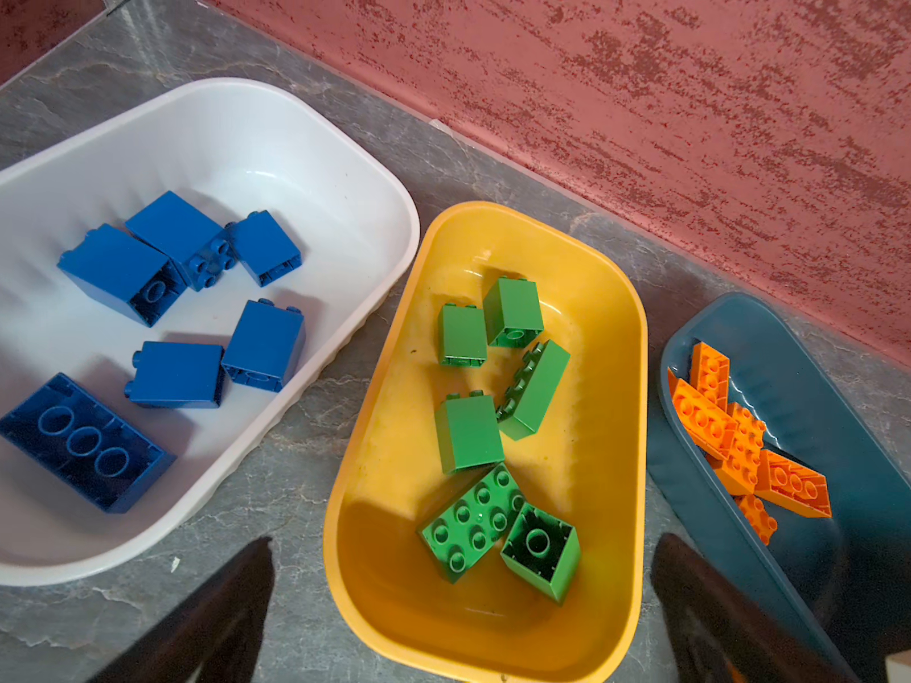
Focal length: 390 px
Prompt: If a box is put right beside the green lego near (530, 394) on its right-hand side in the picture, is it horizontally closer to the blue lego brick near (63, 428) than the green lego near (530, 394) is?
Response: No

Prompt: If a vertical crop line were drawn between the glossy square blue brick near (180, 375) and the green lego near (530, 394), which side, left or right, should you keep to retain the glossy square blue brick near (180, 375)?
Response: Left

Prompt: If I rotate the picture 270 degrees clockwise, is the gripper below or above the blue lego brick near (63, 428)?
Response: Above

